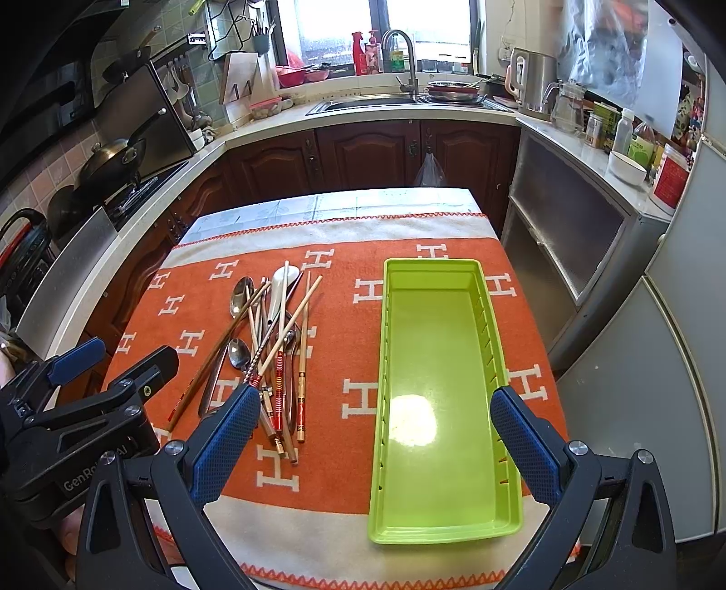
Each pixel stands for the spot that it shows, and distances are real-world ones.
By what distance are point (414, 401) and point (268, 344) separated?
0.595ft

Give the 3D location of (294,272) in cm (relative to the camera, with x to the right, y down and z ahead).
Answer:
(-11.9, -5.8, 39.4)

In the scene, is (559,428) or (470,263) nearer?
(559,428)

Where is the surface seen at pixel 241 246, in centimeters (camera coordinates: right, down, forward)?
(-25.2, -12.3, 47.0)

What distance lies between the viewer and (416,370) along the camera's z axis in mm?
291

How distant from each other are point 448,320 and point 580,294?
20.19 inches

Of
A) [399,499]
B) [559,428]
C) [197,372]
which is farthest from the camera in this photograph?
[197,372]

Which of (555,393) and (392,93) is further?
(392,93)

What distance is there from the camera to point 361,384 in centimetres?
28.9

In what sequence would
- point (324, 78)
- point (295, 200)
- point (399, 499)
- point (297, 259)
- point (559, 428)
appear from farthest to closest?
1. point (324, 78)
2. point (295, 200)
3. point (297, 259)
4. point (559, 428)
5. point (399, 499)

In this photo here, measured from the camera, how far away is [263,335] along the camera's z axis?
0.326 meters

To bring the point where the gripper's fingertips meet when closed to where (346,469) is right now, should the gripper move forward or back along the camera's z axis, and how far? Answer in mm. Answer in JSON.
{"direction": "forward", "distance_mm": 102}

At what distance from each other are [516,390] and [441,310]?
0.440 feet

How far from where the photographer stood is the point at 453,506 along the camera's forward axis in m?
0.198

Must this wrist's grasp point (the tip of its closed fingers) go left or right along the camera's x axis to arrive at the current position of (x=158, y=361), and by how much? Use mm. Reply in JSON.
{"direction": "left", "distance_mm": 119}

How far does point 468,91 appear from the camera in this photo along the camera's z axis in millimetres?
819

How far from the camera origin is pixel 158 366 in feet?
0.376

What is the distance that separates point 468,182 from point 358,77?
2.665 feet

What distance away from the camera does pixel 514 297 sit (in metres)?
0.346

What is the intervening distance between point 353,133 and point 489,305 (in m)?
0.848

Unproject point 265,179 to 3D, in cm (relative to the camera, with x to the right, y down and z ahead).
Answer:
(-42.9, -52.0, 94.0)

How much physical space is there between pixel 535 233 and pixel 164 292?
1.006m

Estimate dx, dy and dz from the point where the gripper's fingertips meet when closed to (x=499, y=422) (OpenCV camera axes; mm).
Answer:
(48, 8, -32)

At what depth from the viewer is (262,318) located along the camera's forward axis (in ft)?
1.148

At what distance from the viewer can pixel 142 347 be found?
1.106 feet

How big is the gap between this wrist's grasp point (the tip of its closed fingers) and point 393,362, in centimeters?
17.2

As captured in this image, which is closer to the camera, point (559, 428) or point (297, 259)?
point (559, 428)
